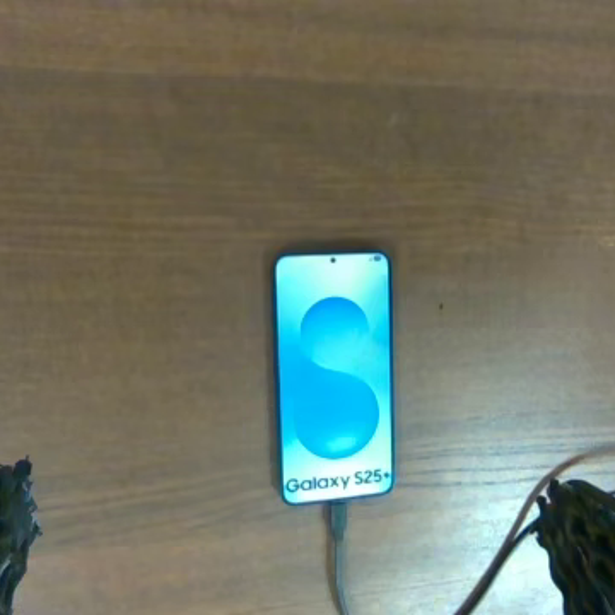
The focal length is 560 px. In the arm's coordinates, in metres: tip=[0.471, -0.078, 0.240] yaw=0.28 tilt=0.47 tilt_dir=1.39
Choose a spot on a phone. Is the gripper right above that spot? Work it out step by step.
Phone: pixel (333, 287)
Going straight down, the gripper lands at: (206, 348)
Gap right in the picture ≈ 0.076 m
Gap up in the picture ≈ 0.037 m
Picture right, in the arm's axes = (cos(yaw), sin(yaw)) = (cos(0.28), sin(0.28)) = (0.961, 0.276)
Picture up, in the arm's axes = (-sin(yaw), cos(yaw)) = (-0.276, 0.961)
Move = gap right · picture right + gap up · picture up = 0.076 · (0.961, 0.276) + 0.037 · (-0.276, 0.961) = (0.063, 0.057) m
Target = tip + move = (0.471, -0.078) + (0.063, 0.057) = (0.534, -0.021) m
Length of the move = √(0.063² + 0.057²) = 0.085 m
Lined up (within 0.02 m)? 0.085 ≥ 0.02, so no
